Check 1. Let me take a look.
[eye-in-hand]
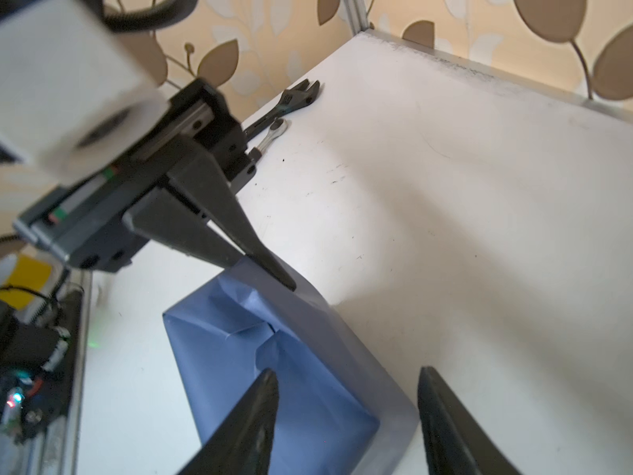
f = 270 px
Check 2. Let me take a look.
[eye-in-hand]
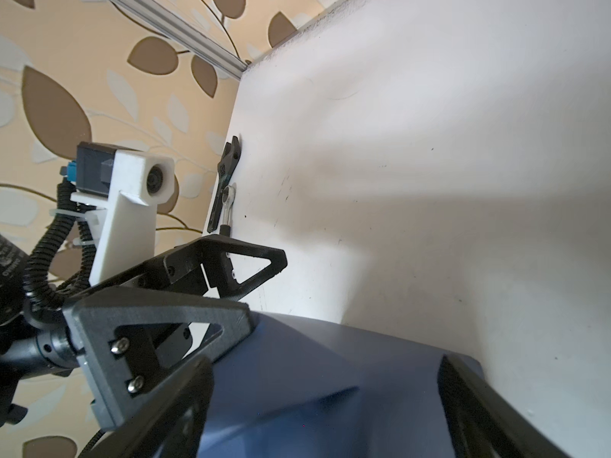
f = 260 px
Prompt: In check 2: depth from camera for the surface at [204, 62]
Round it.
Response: 65 centimetres

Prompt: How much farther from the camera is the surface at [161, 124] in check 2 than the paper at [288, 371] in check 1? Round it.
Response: 48 centimetres

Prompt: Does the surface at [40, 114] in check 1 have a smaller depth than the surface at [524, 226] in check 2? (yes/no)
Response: Yes

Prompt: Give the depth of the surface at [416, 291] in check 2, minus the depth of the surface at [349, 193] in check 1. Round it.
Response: -16 centimetres

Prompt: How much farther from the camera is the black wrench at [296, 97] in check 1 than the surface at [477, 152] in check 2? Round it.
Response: 34 centimetres

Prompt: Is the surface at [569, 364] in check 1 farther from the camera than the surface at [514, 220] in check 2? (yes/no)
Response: Yes

